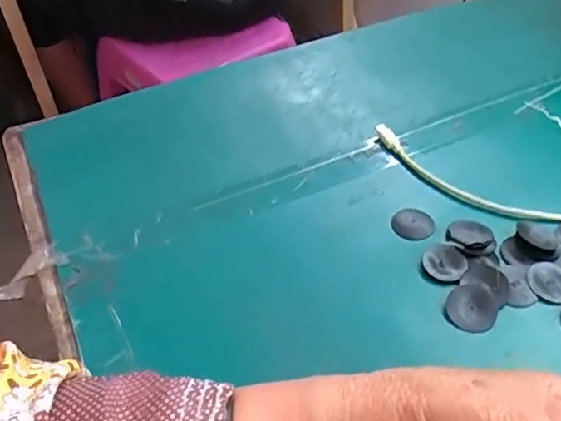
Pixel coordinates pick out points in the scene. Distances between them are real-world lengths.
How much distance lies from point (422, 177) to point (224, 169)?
0.145m

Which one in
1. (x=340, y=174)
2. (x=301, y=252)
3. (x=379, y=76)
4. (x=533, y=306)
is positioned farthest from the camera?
(x=379, y=76)

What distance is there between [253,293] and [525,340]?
0.162m

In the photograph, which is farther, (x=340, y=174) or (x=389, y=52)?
(x=389, y=52)

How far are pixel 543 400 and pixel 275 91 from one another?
0.330 meters

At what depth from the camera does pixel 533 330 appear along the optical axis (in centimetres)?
32.9

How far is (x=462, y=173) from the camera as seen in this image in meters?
0.423

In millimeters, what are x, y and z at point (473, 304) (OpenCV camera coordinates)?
(112, 55, 336)

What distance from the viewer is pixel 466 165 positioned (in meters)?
0.430

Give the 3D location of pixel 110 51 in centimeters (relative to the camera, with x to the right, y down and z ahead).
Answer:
(-28.2, -26.5, 94.2)

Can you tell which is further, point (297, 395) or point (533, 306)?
point (533, 306)

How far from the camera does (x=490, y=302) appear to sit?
1.097 feet

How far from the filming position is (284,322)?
357mm

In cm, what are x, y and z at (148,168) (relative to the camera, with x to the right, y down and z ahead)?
(-9.4, -3.0, 40.2)

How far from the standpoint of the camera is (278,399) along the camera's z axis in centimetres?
24.1

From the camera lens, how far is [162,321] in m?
0.344

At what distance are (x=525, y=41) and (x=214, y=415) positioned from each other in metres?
0.494

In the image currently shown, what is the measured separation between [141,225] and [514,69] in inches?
14.23

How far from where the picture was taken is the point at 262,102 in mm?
470

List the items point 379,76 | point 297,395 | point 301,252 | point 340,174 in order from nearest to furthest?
point 297,395
point 301,252
point 340,174
point 379,76

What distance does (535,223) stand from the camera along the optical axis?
14.92 inches

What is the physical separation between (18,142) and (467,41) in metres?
0.401

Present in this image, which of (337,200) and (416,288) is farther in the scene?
(337,200)
